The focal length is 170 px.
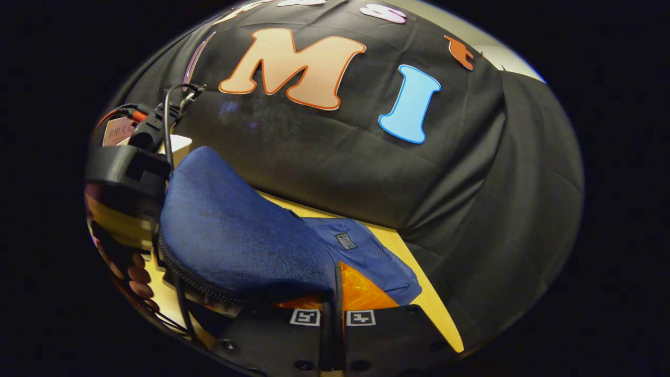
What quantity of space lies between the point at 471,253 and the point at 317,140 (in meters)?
0.799

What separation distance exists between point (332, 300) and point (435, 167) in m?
0.538

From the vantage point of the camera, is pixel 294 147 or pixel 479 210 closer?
pixel 294 147

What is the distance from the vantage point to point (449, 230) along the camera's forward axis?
58.2 cm

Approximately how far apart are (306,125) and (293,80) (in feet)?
0.517

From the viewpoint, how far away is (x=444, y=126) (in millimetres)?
427

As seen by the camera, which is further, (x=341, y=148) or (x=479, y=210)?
(x=479, y=210)

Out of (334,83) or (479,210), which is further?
(479,210)

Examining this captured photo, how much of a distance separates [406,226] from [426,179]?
20.8 centimetres

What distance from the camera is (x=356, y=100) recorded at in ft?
1.274

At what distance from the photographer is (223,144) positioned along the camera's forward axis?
1.327 feet

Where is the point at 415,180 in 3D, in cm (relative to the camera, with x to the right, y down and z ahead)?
(25.2, -4.5, 48.8)

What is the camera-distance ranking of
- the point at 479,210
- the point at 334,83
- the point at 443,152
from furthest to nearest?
1. the point at 479,210
2. the point at 443,152
3. the point at 334,83

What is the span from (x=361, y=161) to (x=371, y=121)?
0.435 ft

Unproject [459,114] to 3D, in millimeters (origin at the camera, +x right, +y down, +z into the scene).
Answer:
(443, -317, 414)

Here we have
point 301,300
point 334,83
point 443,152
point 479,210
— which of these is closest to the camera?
point 301,300

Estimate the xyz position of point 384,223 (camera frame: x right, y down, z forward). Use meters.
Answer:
(0.168, 0.119, 0.552)

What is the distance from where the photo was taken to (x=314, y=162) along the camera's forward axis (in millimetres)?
449

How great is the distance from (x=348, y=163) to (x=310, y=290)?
1.318ft

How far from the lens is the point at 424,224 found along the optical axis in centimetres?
56.3

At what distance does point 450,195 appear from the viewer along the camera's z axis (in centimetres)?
51.9

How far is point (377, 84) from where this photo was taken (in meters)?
0.372

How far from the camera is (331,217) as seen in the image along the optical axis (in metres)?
0.509
